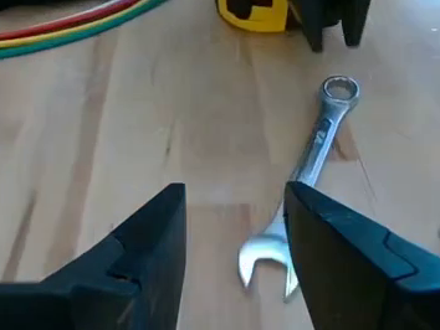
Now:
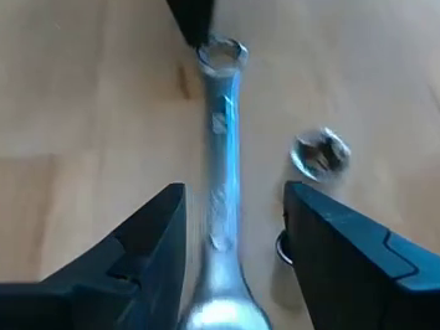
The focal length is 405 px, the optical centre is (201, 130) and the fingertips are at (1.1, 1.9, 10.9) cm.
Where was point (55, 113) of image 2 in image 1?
[237, 170]
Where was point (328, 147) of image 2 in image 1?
out of view
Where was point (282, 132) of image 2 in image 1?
[432, 190]
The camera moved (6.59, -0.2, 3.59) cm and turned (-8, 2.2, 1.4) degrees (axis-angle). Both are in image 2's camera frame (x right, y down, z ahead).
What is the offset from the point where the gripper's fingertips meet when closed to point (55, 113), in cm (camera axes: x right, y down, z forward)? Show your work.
Match in image 1: (237, 170)
Lens distortion: small
Without the rotation = (237, 170) rotated by (8, -2.2, -1.4) degrees = (222, 113)
Shift in x = 222 - 55 = 167 px
Pixels from centre = 222 - 201 = 21 px
Depth = (focal length * move right - pixels from centre * move ahead) / shift = (405 * 6.59 - 21 * 3.59) / 167 = (2668.95 - 75.39) / 167 = 2593.56 / 167 = 15.5 cm
Right of the camera = (x - centre x) * depth / focal length = (55 - 201) * 15.5 / 405 = -5.6 cm
Down from the camera = (y - centre y) * depth / focal length = (113 - 130) * 15.5 / 405 = -0.7 cm
Offset = (right, down, depth) - fingertips = (-5.6, -0.7, 15.5) - (1.1, 1.9, 10.9) = (-6.7, -2.6, 4.6) cm
Between the fingers? no
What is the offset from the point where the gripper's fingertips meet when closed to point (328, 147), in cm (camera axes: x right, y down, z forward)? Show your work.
Match in image 1: out of view, so can't triangulate
Depth by eye ~ 11.5 cm
Right of the camera = (x - centre x) * depth / focal length = (328 - 201) * 11.5 / 405 = 3.6 cm
Down from the camera = (y - centre y) * depth / focal length = (147 - 130) * 11.5 / 405 = 0.5 cm
Offset = (right, down, depth) - fingertips = (3.6, 0.5, 11.5) - (1.1, 1.9, 10.9) = (2.5, -1.4, 0.6) cm
Between the fingers? maybe
